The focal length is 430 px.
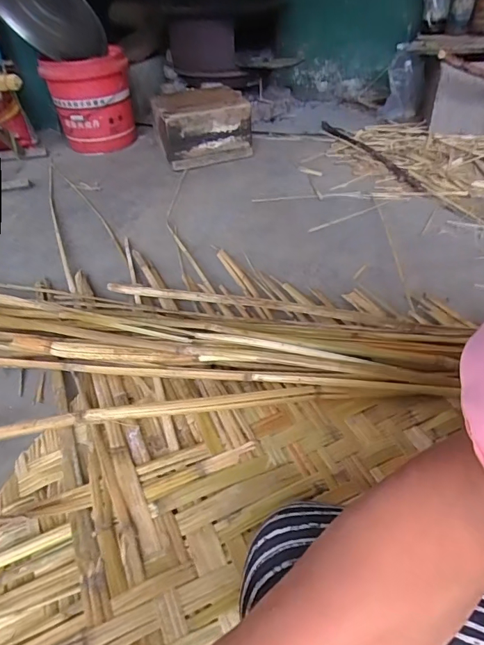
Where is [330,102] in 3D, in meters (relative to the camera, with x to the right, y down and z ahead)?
(0.369, -0.916, 1.771)

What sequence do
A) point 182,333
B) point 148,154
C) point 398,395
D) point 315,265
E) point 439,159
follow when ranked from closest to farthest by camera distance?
1. point 398,395
2. point 182,333
3. point 315,265
4. point 439,159
5. point 148,154

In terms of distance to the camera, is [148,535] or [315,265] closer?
[148,535]

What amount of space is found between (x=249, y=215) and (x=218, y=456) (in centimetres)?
69.0

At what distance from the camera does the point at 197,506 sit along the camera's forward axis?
46.5cm

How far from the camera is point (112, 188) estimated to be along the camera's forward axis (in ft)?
3.975

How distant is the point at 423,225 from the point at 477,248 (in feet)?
0.435

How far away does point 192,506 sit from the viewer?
464 millimetres

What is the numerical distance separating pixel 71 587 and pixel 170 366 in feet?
0.927

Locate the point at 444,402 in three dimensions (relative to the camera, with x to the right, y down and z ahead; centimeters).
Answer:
(25.9, 10.3, 54.5)

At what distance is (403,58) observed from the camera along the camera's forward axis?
1.324 m

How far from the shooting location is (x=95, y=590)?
400 mm

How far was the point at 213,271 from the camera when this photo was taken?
0.859 meters

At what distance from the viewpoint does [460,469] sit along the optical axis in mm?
259

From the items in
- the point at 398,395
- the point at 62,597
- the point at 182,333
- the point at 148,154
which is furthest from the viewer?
the point at 148,154

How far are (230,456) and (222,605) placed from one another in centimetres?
15.3

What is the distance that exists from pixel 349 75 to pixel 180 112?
3.297ft

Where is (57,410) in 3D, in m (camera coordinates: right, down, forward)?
(-0.257, 0.122, 0.592)

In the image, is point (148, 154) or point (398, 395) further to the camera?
point (148, 154)

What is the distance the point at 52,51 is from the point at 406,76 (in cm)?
112.9

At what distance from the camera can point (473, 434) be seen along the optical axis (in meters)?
0.212

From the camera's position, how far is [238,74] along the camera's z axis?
1.551 m

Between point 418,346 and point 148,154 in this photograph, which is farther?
point 148,154
